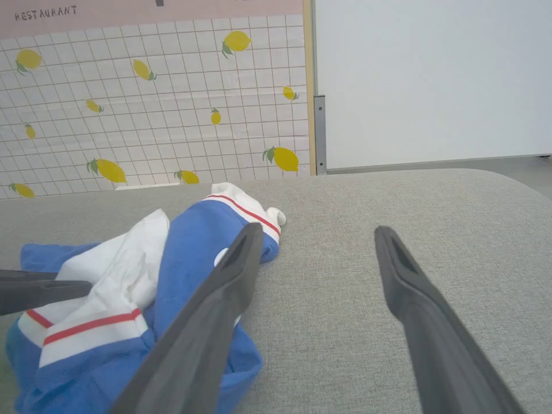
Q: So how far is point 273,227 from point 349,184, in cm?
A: roughly 17.1 centimeters
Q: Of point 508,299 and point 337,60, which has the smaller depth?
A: Point 508,299, by the look of it.
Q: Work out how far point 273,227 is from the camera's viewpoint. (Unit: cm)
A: Close to 27.9 centimeters.
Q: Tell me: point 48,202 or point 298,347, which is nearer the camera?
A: Looks like point 298,347.
